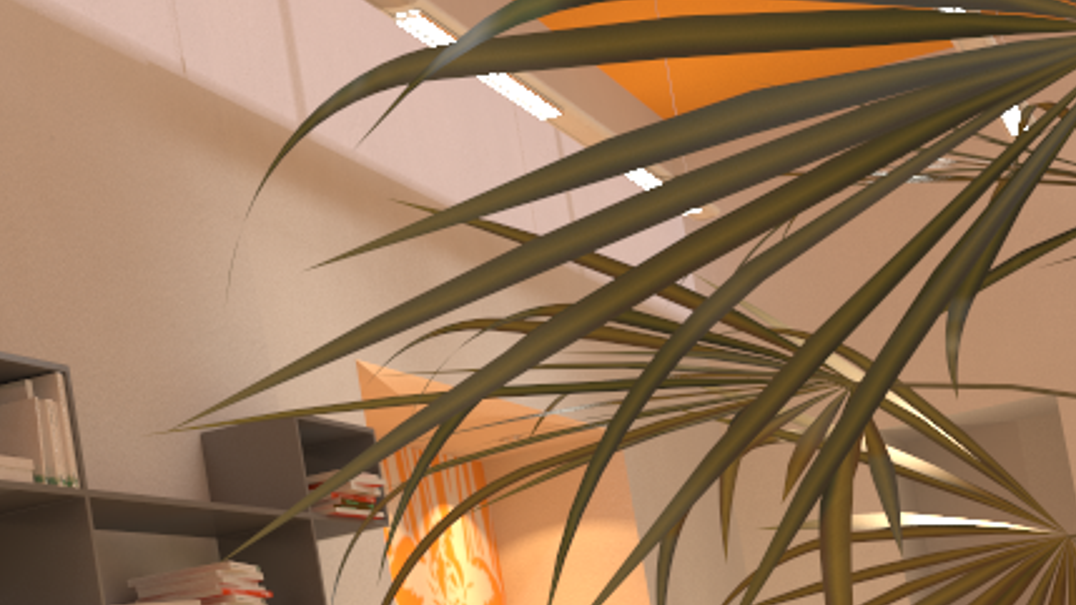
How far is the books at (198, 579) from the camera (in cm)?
490.1
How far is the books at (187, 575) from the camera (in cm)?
490.8
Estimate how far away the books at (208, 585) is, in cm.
489.2
